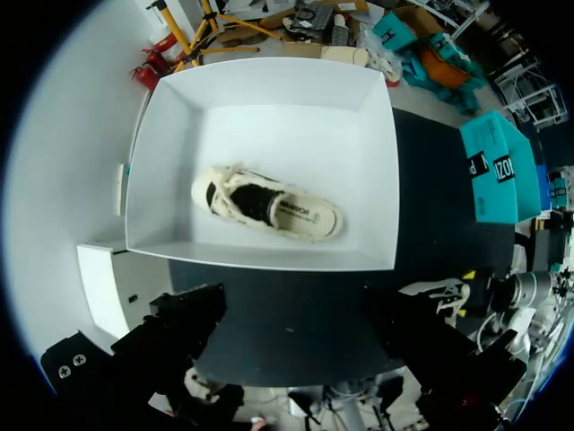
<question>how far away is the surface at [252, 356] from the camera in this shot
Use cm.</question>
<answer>34.6</answer>
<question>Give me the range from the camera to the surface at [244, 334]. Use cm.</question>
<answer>34.5</answer>
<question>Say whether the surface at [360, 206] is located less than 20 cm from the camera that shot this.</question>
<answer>Nope.</answer>
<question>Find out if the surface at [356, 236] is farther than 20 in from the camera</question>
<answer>Nope.</answer>
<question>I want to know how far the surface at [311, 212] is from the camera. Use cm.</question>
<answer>31.3</answer>
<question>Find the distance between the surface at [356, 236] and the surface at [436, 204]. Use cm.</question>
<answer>22.5</answer>
